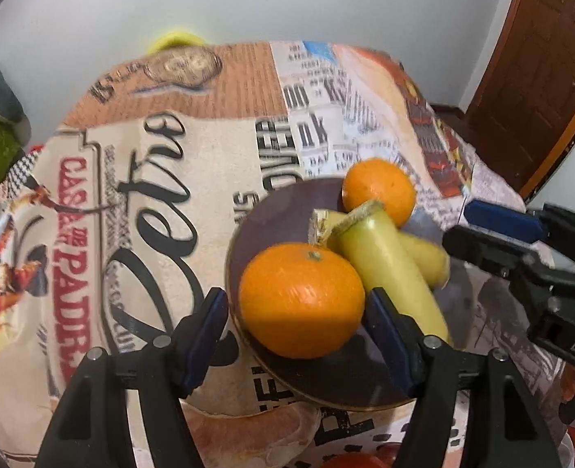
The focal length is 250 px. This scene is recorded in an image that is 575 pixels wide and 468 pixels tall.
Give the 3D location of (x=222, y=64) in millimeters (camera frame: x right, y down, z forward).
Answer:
(-110, -272, 332)

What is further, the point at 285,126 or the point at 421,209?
the point at 285,126

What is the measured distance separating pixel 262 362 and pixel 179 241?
11.5 cm

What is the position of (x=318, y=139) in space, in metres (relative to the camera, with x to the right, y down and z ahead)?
(0.034, -0.107, 0.271)

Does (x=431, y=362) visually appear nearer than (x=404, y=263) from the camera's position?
Yes

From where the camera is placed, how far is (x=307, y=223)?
19.6 centimetres

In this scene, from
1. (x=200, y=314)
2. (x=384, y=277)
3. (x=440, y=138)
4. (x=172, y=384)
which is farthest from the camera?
(x=440, y=138)

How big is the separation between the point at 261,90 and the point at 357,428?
15.46 inches

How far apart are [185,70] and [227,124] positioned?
0.496 feet

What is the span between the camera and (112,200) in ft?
0.657

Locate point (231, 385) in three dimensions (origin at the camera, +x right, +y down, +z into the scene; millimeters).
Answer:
(-36, 94, 134)

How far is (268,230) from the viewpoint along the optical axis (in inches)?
7.24

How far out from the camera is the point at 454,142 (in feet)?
1.021

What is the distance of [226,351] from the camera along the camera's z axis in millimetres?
146

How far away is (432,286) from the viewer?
0.514 feet

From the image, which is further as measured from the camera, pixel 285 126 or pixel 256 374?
pixel 285 126

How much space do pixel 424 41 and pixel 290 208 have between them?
5.383ft

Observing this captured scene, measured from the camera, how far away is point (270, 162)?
252mm

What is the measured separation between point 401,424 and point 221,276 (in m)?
0.168

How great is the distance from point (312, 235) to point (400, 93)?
311mm

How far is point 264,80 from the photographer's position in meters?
0.327

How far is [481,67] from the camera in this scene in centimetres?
117.3

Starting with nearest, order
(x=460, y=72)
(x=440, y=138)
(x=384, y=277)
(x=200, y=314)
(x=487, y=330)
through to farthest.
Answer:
(x=200, y=314) < (x=384, y=277) < (x=487, y=330) < (x=440, y=138) < (x=460, y=72)
